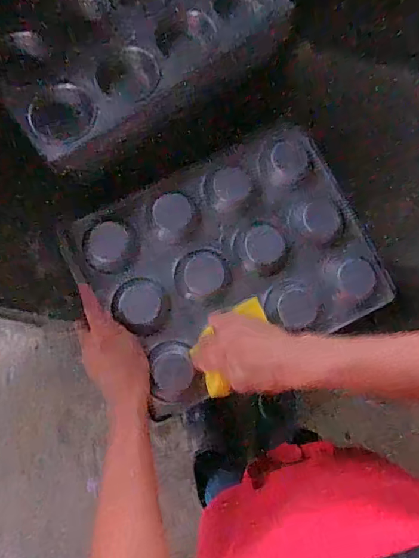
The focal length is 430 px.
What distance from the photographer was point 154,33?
0.501 meters

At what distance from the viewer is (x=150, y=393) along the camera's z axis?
488 millimetres

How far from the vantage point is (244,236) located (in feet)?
1.766

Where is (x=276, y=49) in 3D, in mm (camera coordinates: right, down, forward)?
(80, -276, 522)

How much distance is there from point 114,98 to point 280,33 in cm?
21.2

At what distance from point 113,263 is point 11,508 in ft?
3.724

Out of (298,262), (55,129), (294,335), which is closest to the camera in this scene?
(294,335)

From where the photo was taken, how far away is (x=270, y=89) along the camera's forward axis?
0.532 meters

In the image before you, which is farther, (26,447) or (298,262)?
(26,447)

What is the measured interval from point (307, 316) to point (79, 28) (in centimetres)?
41.7

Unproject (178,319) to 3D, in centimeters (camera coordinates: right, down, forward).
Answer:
(-3.7, 4.8, 51.7)

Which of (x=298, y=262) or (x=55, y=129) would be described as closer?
(x=55, y=129)

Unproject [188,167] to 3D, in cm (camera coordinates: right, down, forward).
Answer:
(-2.6, -13.7, 53.3)

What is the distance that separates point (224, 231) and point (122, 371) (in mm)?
205

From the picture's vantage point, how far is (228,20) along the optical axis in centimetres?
51.2

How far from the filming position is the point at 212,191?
1.764ft

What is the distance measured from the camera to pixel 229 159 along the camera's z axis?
54.1 centimetres

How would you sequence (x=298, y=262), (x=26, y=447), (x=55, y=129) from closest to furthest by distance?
(x=55, y=129) < (x=298, y=262) < (x=26, y=447)

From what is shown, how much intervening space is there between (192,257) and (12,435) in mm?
1090

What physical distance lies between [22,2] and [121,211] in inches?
9.53

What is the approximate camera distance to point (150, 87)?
0.506 m

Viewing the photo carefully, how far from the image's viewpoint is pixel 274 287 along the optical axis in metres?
0.530

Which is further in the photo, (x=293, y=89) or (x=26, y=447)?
(x=26, y=447)
